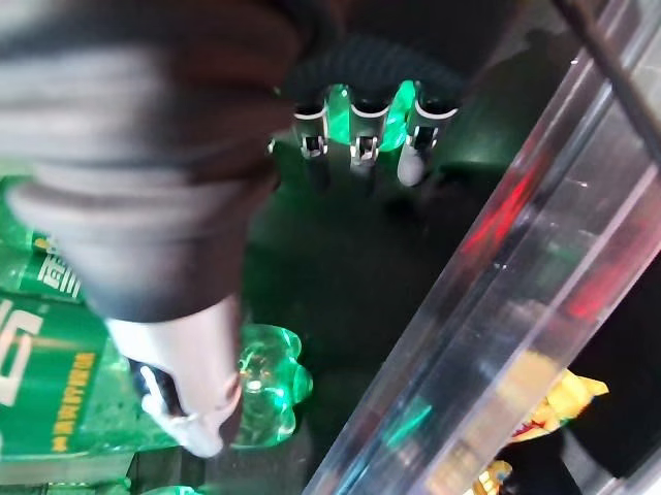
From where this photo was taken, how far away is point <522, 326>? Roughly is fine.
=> It's roughly 8 cm from the lens.
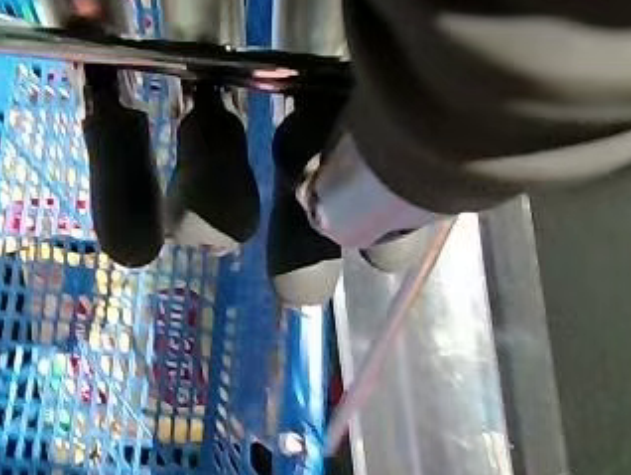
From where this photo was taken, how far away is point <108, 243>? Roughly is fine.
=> It's roughly 13 cm from the lens.
